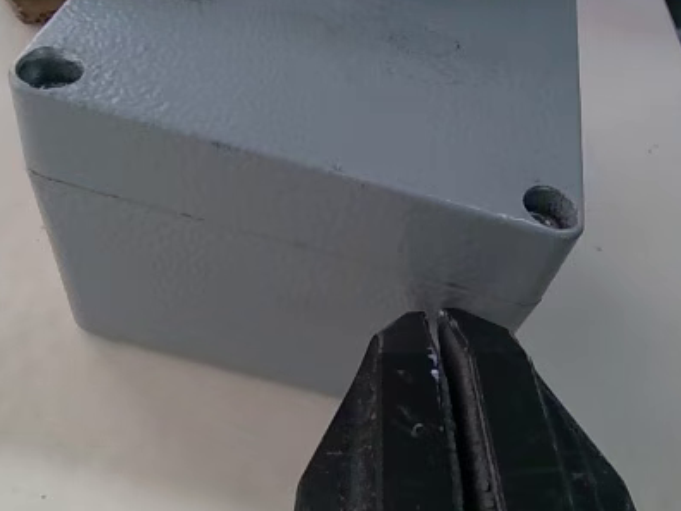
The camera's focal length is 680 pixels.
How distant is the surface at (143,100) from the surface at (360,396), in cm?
4.6
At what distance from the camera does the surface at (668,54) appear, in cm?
24.2
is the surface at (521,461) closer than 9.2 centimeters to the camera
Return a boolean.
true
